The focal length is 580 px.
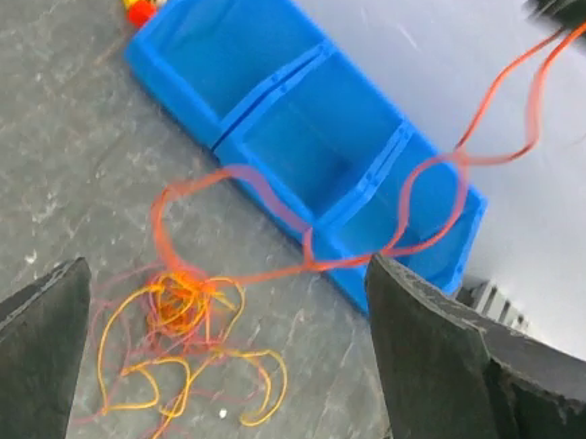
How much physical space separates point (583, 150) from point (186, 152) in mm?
520

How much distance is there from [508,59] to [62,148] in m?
0.58

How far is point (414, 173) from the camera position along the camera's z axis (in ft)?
2.73

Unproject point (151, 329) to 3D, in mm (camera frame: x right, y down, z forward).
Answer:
(-134, 103, 538)

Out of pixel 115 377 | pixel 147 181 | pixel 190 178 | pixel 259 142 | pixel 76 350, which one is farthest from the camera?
pixel 259 142

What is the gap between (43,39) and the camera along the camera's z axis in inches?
24.92

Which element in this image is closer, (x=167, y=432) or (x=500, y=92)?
(x=167, y=432)

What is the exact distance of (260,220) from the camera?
2.312 feet

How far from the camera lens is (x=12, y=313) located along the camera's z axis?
0.327ft

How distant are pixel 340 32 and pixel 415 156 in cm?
22.4

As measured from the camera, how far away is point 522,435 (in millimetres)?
74

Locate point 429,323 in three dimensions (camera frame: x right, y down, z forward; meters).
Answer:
(0.024, 0.018, 0.106)

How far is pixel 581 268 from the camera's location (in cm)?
87.2

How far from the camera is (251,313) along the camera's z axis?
62.3 cm

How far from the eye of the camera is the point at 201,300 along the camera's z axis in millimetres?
541

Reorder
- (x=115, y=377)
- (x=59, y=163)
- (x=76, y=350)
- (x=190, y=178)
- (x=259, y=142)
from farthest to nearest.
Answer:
(x=259, y=142) > (x=190, y=178) > (x=59, y=163) > (x=115, y=377) > (x=76, y=350)

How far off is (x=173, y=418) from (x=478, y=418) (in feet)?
1.54

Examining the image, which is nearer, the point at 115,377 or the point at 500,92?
the point at 115,377

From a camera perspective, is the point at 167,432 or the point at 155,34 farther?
the point at 155,34

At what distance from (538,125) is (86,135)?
23.13 inches

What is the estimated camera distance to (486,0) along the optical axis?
76.7cm

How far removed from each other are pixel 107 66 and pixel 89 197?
193 millimetres

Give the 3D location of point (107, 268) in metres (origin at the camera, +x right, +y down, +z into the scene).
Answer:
(-0.178, 0.047, 0.541)
